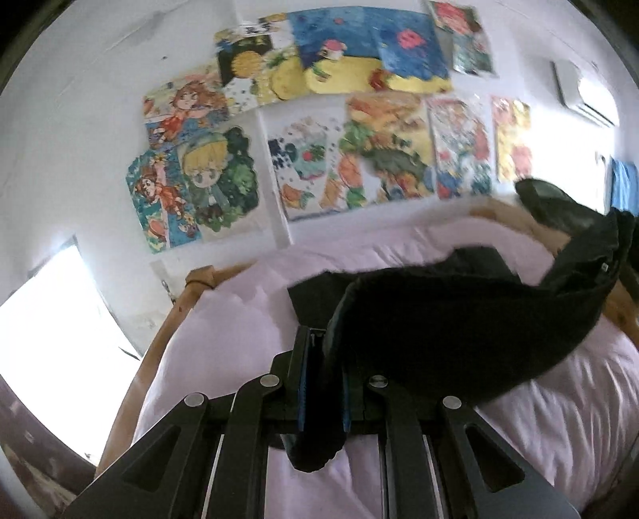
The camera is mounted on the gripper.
Q1. Which is the more faraway one, point <367, 155> or point <349, 368>?
A1. Point <367, 155>

Q2. does point <288, 276> sit closer to the lens than point <140, 237> does
(Y/N)
A2. Y

Q3. If I'm looking through this camera, how far away is point <227, 345>?
A3. ~0.425 meters

